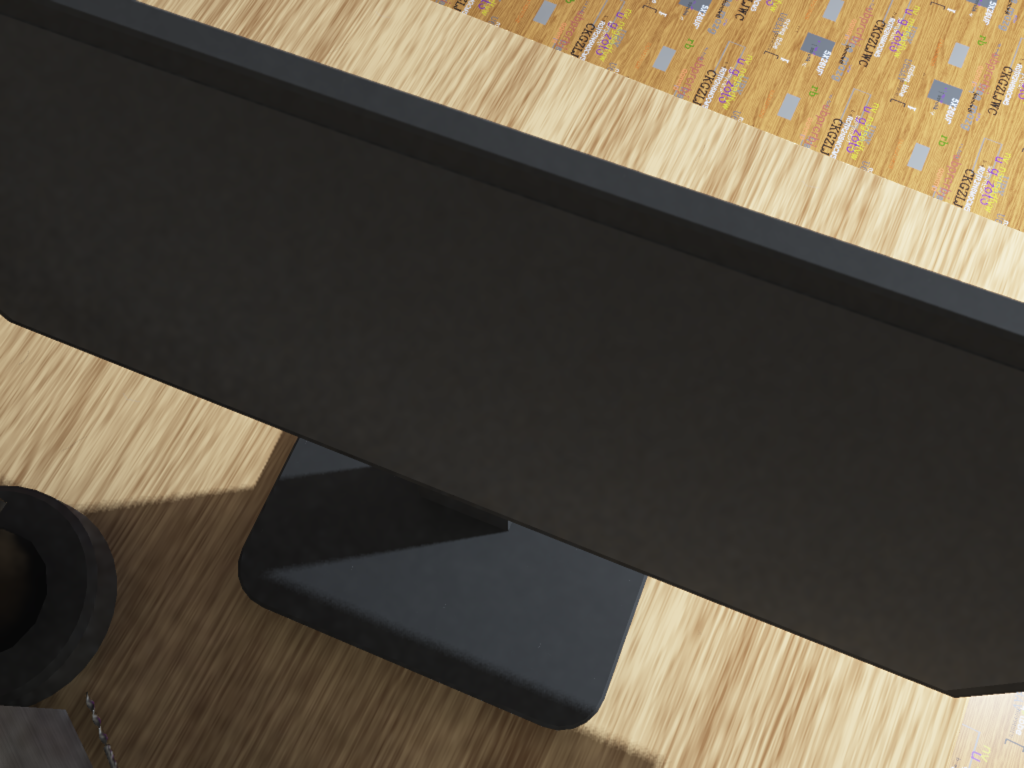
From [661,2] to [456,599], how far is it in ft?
4.075

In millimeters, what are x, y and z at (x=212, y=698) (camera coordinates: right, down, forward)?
(-165, 173, 527)

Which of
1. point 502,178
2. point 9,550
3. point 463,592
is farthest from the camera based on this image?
point 463,592

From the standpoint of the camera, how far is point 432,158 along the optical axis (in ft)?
0.610

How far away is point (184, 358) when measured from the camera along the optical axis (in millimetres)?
424

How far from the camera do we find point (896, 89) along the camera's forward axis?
1453mm

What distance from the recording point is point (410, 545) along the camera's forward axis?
54.6 centimetres

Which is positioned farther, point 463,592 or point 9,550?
point 463,592

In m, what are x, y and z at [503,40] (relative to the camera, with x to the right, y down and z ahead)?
(-0.006, -0.244, 0.680)

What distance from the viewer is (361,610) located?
533mm

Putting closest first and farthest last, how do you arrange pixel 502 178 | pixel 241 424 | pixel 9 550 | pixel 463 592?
1. pixel 502 178
2. pixel 9 550
3. pixel 463 592
4. pixel 241 424

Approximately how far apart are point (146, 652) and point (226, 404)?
0.532 ft

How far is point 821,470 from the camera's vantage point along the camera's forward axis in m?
0.252

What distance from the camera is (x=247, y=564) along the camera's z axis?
542mm

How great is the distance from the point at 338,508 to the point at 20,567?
0.165 m

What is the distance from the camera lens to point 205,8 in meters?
0.690

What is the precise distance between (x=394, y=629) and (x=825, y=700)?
0.240m

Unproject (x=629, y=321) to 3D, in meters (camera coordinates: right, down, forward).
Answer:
(0.026, -0.014, 0.216)

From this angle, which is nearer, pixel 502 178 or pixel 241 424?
pixel 502 178

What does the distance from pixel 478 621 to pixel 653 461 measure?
0.862 ft

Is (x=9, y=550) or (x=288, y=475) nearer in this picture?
(x=9, y=550)

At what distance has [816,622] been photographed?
0.411 m

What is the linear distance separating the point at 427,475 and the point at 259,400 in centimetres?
8.5
